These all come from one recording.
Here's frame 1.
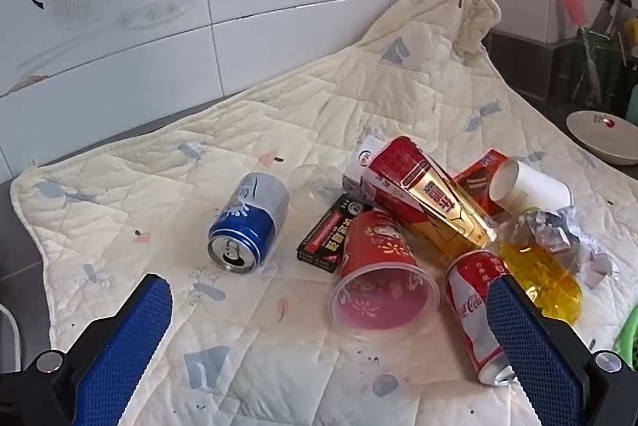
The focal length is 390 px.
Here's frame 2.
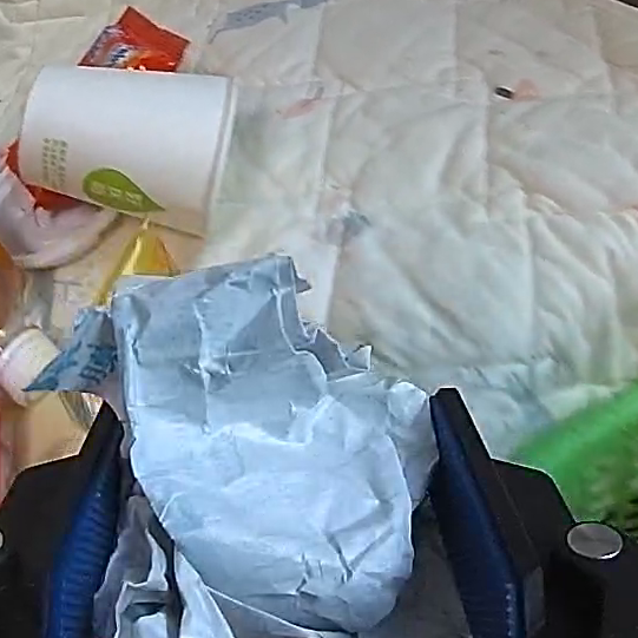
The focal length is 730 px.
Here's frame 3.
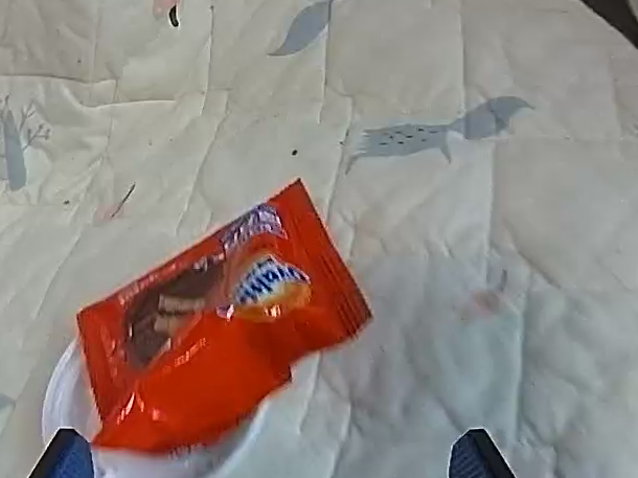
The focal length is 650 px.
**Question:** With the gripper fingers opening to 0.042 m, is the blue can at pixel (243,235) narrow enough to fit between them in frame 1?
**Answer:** No

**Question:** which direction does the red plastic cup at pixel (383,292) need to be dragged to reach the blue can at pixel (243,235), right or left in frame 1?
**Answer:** left

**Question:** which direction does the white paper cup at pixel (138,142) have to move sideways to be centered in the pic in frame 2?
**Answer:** right

